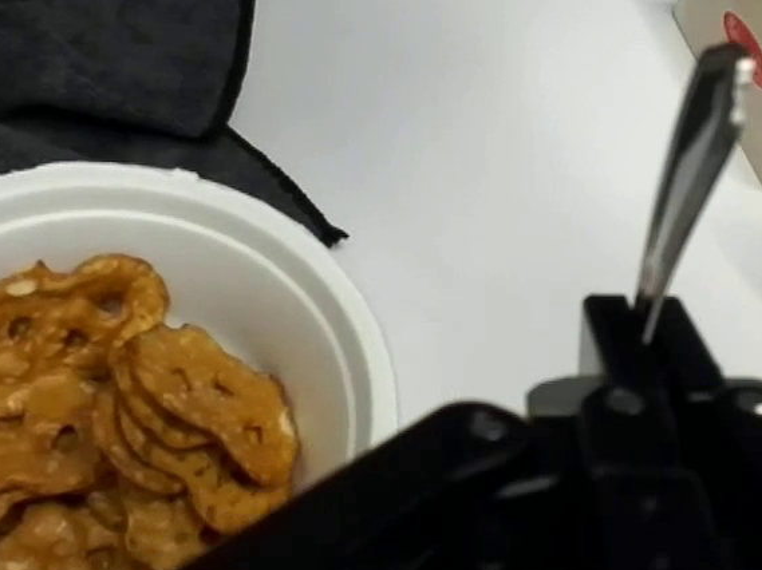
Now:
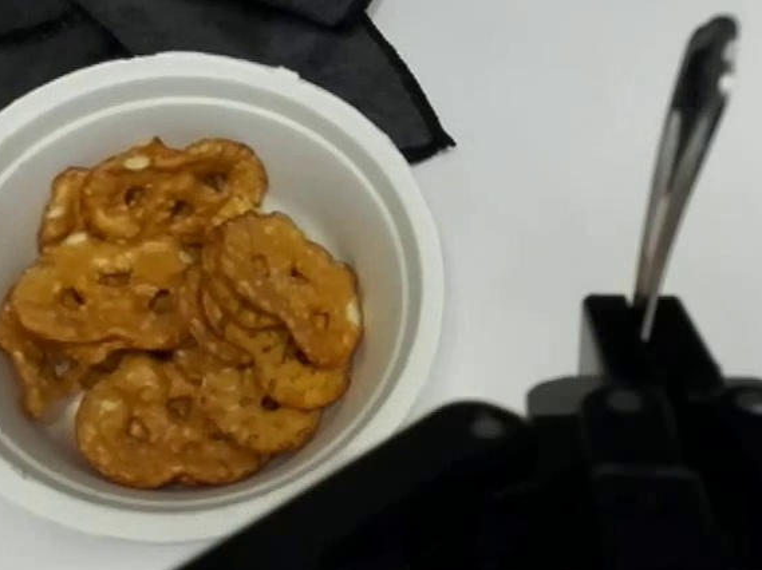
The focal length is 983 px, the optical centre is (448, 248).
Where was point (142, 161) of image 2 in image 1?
[28, 285]
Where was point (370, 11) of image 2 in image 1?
[231, 123]
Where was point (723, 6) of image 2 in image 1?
[567, 84]
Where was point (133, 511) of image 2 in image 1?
out of view
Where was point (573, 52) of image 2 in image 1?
[441, 140]
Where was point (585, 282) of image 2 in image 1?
[508, 354]
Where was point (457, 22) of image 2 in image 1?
[320, 124]
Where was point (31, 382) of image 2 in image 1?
out of view
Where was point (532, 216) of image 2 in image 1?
[439, 297]
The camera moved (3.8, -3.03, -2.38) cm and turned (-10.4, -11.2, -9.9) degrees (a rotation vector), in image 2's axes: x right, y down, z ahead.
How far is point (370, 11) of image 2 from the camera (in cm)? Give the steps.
Same point in image 1: (231, 123)
Lens distortion: small
With the camera's turn undone = (231, 123) rotated by (10.4, 11.2, 9.9) degrees = (462, -80)
Parallax in x = 462 − 370 = 92 px
Pixels from centre = 462 − 448 = 14 px
Depth = (focal length × move right − pixels from centre × move ahead) ÷ parallax = (983 × 3.8 − 14 × (-2.38)) ÷ 92 = (3735.4 − (-33.32)) ÷ 92 = 3768.72 ÷ 92 = 41.0 cm
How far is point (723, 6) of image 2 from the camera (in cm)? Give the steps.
Same point in image 1: (567, 84)
Lens distortion: small
With the camera's turn undone = (567, 84) rotated by (10.4, 11.2, 9.9) degrees = (826, -77)
Parallax in x = 826 − 723 = 103 px
Pixels from centre = 826 − 448 = 378 px
Depth = (focal length × move right − pixels from centre × move ahead) ÷ parallax = (983 × 3.8 − 378 × (-2.38)) ÷ 103 = (3735.4 − (-899.64)) ÷ 103 = 4635.04 ÷ 103 = 45.0 cm
